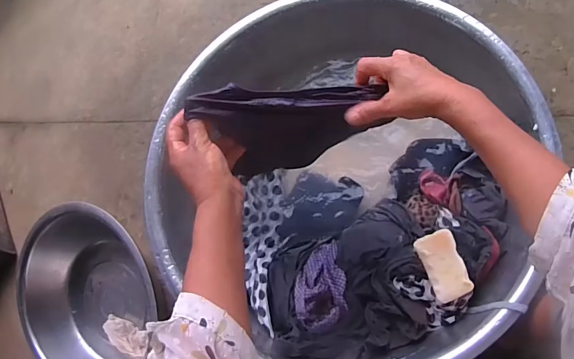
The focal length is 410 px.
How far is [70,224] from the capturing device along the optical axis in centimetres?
83.6

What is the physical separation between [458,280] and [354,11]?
0.475 m

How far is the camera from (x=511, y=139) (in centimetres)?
33.7

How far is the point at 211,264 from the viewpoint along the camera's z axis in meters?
0.391

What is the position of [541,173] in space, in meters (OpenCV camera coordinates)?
(0.222, 0.003, 0.312)

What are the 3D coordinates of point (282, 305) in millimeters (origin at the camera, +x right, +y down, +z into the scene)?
(-11, 203, 634)

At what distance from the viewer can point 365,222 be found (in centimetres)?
68.6

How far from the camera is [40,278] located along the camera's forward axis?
0.835 m

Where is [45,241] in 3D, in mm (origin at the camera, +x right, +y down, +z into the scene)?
(-564, 169, 831)

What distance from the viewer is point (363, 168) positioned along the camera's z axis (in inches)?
28.88

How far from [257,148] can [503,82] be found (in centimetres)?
39.5

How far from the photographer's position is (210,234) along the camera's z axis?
0.404m

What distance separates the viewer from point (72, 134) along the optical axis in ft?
3.343

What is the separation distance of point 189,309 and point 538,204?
0.325 m

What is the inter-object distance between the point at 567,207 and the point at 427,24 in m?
0.438

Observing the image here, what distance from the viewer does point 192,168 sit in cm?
43.3
